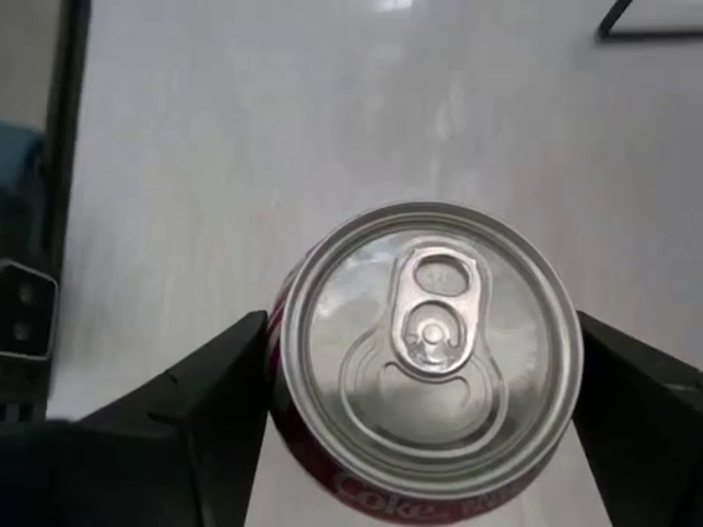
Looking through the camera, the surface at (596, 296) is about 28.7cm away.
The surface at (620, 292) is at a depth of 28.8cm.
The camera sees the surface at (450, 27) at a depth of 34.4cm.
